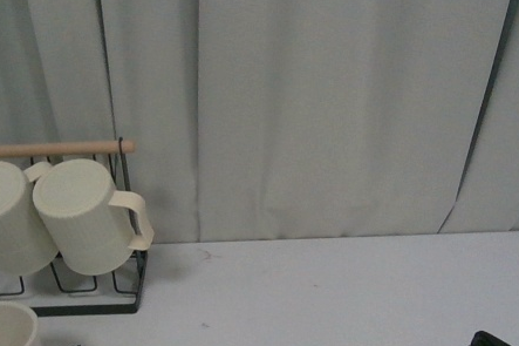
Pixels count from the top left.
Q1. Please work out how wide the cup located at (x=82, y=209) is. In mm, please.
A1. 77

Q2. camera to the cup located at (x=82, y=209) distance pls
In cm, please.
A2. 42

